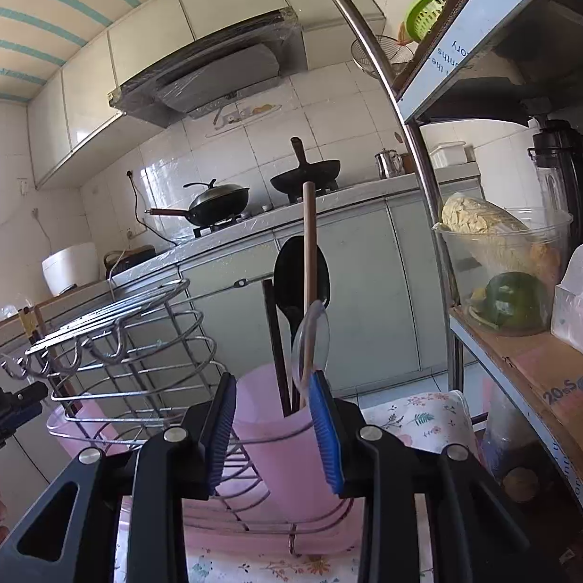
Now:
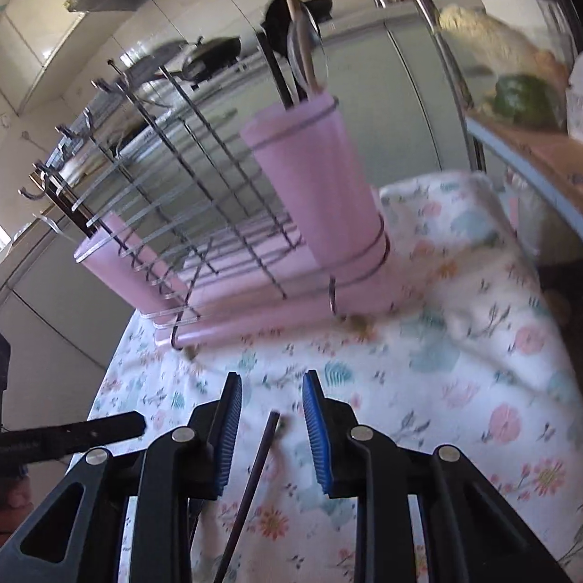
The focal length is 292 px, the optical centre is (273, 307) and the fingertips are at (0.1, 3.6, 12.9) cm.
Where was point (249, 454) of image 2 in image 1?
out of view
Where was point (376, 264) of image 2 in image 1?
[337, 519]
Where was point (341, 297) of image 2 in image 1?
[299, 541]
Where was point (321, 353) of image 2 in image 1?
[275, 576]
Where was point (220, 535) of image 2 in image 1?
out of view
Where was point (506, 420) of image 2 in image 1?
out of view
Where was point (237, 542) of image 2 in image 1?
out of view
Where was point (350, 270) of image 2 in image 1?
[311, 525]
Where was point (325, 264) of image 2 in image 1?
[288, 520]
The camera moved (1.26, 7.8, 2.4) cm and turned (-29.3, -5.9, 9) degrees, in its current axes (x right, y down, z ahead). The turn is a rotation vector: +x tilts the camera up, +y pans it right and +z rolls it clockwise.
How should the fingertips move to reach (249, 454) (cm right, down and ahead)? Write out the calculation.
Match in image 1: out of view, so can't triangulate
Depth by eye ≈ 19.9 cm
Right of the camera ≈ -1.8 cm
Down from the camera ≈ 11.1 cm
Offset = (right, down, depth) - fingertips = (-1.8, 11.1, 19.9) - (0.1, 3.6, 12.9) = (-1.9, 7.5, 7.0) cm
Would the fingertips close on that exact spot? no
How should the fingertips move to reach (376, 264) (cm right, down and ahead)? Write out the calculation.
Match in image 1: (337, 519)
Lens distortion: too large to triangulate
Depth by eye ≈ 20.0 cm
Right of the camera ≈ 7.5 cm
Down from the camera ≈ -3.1 cm
Offset = (right, down, depth) - fingertips = (7.5, -3.1, 20.0) - (0.1, 3.6, 12.9) = (7.4, -6.7, 7.1) cm
Would the fingertips close on that exact spot? no
